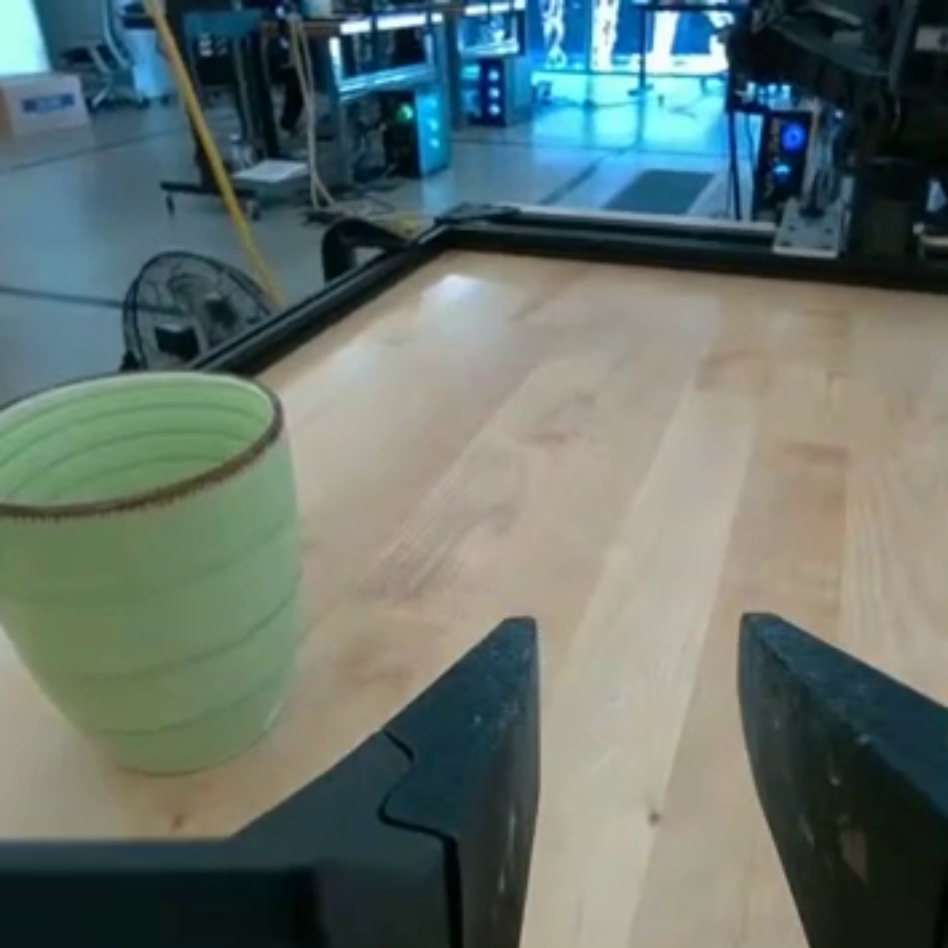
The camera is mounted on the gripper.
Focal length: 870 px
Operator: how much further forward from fingertips to the green cup
Report lengths in meters. Format: JSON
Robot: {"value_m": 0.098}
Operator: Hey, is the hand aimed at the green cup to within about 0.05 m? Format: JSON
Robot: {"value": false}
